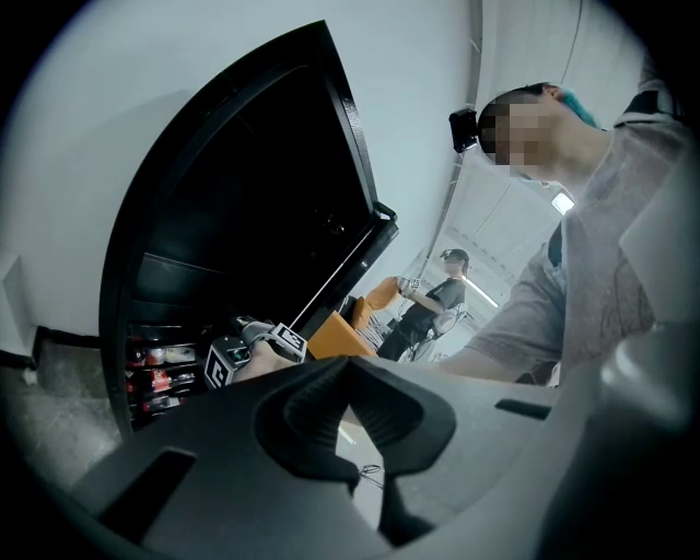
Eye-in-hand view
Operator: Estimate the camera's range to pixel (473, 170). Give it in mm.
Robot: 1477 millimetres
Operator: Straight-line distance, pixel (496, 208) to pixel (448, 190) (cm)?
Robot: 71.0 centimetres
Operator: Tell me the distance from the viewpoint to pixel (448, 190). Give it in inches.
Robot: 79.7 inches
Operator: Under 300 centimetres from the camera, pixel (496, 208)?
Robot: yes
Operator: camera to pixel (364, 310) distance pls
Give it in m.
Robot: 1.929 metres
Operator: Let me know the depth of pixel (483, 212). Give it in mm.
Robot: 1946 millimetres
